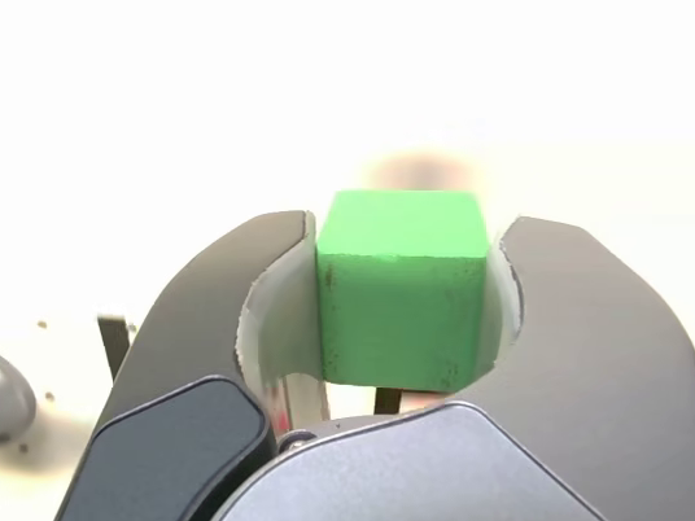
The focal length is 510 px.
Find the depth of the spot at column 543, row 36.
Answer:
248 mm.
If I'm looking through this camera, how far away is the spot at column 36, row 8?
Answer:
242 mm.
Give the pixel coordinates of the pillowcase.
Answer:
No pillowcase in view, so I can't say.
